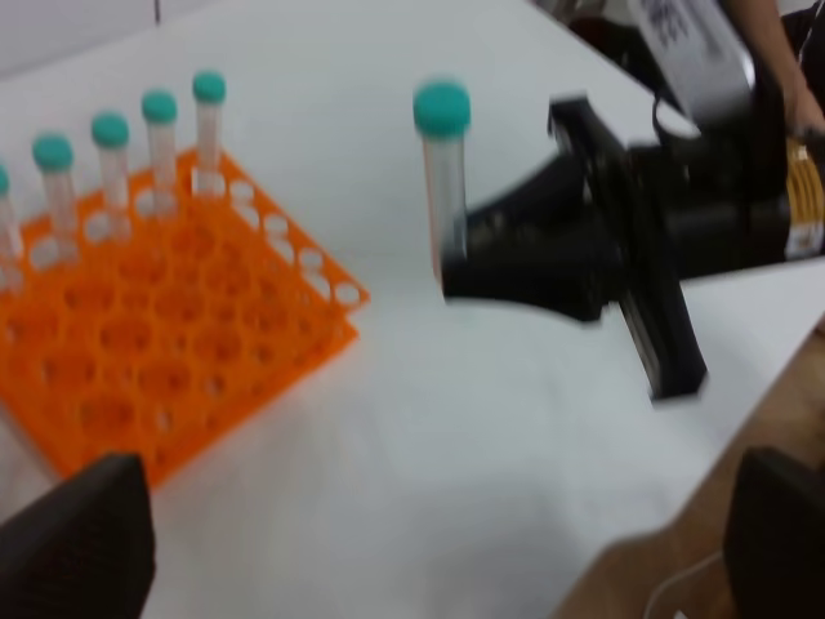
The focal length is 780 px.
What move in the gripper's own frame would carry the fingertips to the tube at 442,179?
right 6 millimeters / up 7 millimeters / forward 188 millimeters
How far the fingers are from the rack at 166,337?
380 millimeters
